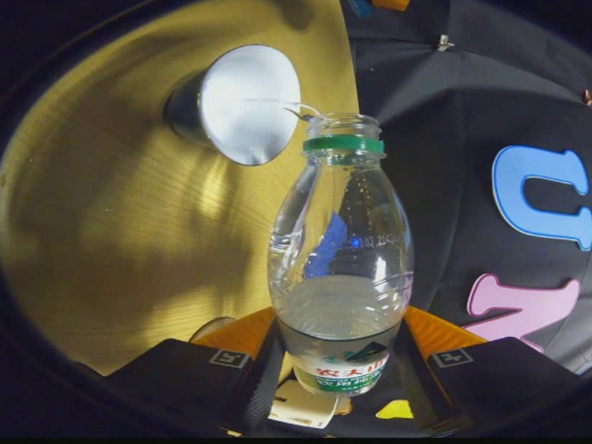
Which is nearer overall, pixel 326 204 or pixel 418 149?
pixel 326 204

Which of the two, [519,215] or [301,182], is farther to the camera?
[519,215]

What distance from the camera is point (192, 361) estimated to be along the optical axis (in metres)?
0.071

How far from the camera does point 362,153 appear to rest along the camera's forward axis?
0.091 metres

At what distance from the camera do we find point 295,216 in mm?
96

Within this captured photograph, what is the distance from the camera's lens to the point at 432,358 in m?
0.067

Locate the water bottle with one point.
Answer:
(340,258)

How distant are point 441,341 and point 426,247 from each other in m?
0.579

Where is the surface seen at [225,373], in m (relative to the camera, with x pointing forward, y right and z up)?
(0.067, -0.028, -0.059)

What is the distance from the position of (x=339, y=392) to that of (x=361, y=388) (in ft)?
0.046

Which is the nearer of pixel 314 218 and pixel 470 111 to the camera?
pixel 314 218

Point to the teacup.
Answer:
(246, 104)

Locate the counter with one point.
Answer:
(111, 229)

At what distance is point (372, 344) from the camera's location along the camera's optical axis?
92 mm

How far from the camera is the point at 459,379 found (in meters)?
0.049

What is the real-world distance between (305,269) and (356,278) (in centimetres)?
2.0

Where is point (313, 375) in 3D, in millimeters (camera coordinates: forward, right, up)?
(104, 6, -93)

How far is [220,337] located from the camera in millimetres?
102

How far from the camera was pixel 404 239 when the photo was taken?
92mm

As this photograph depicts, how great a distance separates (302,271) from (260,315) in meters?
0.057
